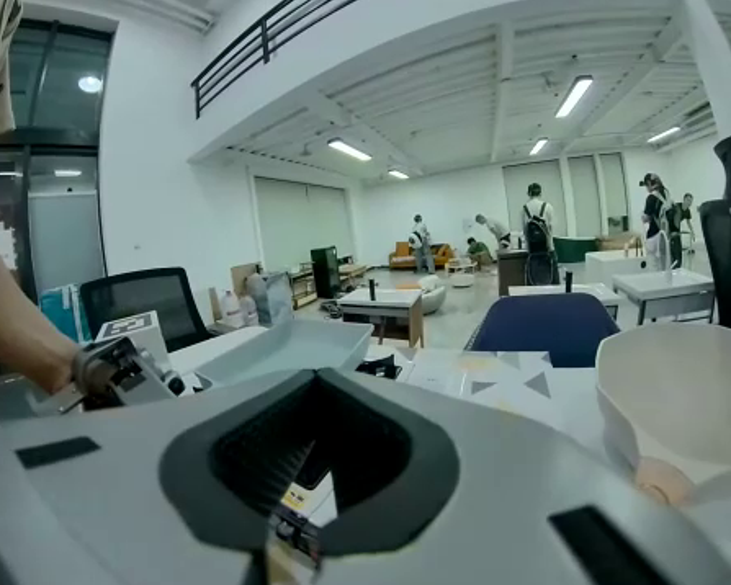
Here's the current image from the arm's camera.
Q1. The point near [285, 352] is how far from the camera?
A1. ~1.4 ft.

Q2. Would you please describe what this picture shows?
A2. A wide-angle view over a grey gripper shows a large white room with desks, chairs and several people standing or bending in the background, with part of someone's arm at the left.

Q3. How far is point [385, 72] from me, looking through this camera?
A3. ~6.2 ft.

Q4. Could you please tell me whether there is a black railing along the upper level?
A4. Yes, there is.

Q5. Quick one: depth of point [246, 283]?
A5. ~11.9 ft.

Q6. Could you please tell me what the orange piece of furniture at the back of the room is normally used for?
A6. Sitting on

